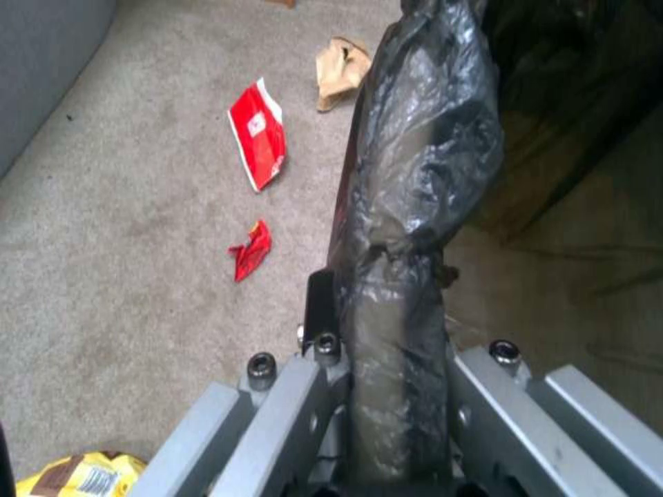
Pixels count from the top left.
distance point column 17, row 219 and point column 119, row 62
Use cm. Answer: 31.7 cm.
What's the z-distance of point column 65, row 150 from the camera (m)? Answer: 0.521 m.
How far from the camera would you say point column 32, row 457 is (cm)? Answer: 34.3 cm.
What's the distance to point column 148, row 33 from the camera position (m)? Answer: 0.712 m.
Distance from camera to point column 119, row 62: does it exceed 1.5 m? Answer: No.
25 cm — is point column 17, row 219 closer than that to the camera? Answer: No.
